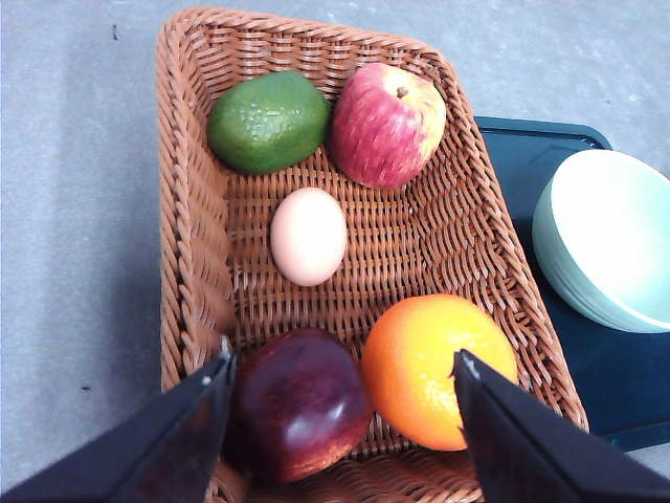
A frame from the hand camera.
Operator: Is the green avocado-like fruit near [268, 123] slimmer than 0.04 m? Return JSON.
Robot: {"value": false}
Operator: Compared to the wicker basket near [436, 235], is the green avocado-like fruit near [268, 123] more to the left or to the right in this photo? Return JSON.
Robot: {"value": "left"}
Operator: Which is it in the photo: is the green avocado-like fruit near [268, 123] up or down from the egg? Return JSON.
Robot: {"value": "up"}
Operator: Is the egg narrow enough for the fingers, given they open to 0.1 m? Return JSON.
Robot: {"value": true}
